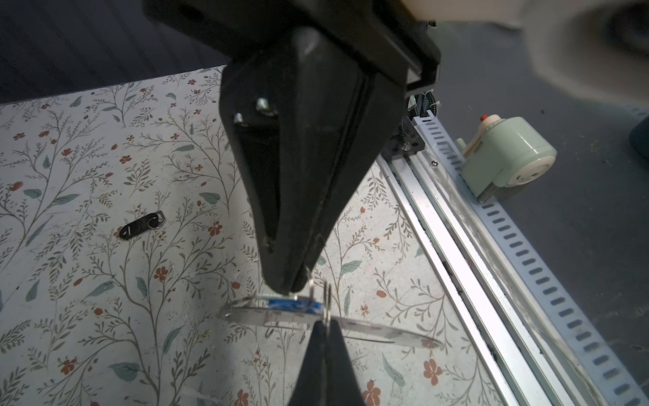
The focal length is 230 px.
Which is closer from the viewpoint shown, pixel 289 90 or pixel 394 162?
pixel 289 90

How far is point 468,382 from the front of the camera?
220mm

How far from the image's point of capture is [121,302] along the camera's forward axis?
25.9 centimetres

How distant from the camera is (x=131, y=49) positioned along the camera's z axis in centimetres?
48.2

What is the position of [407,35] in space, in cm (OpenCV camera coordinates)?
(2.9, -5.5, 8.0)

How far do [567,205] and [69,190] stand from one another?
0.711 m

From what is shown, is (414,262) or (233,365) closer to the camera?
(233,365)

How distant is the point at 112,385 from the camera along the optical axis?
0.725ft

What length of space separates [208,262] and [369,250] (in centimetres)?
19.9

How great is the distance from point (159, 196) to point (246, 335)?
0.748 feet

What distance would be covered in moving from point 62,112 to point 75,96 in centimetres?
4.6

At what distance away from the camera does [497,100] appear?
16.69 inches

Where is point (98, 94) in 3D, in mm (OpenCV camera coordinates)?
(-445, -199, 447)

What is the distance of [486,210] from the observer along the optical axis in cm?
31.0

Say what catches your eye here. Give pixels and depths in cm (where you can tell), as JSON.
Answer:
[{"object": "blue oblong tag", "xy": [291, 305]}, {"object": "clear half-round marked plastic plate", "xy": [379, 333]}, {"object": "black oblong tag", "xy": [140, 224], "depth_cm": 30.3}, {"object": "floral tabletop", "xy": [88, 316], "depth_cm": 25.2}, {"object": "thin silver wire ring", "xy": [312, 287]}]

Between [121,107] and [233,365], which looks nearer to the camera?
[233,365]

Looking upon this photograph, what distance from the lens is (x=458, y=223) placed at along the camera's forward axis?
0.303 m

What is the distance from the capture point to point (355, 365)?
0.745ft
